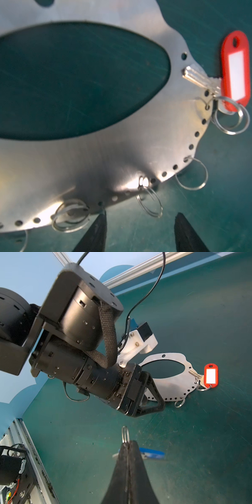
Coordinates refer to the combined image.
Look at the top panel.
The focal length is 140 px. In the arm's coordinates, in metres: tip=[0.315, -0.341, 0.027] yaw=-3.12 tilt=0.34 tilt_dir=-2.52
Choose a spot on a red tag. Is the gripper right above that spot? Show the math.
Red tag: pixel (236, 72)
Where the gripper would land: (133, 205)
Offset right in the picture ≈ 0.071 m
Offset up in the picture ≈ 0.089 m
Picture right, in the arm's axes = (cos(yaw), sin(yaw)) = (cos(-3.12), sin(-3.12)) = (-1.000, -0.022)
Picture up, in the arm's axes = (-sin(yaw), cos(yaw)) = (0.022, -1.000)
Move = offset right · picture right + offset up · picture up = 0.071 · (-1.000, -0.022) + 0.089 · (0.022, -1.000) = (-0.069, -0.091) m
Goal = tip + move = (0.315, -0.341) + (-0.069, -0.091) = (0.246, -0.432) m
Distance to move = √((-0.069)² + (-0.091)²) = 0.114 m
Lined up (within 0.02 m)? 0.114 ≥ 0.02, so no
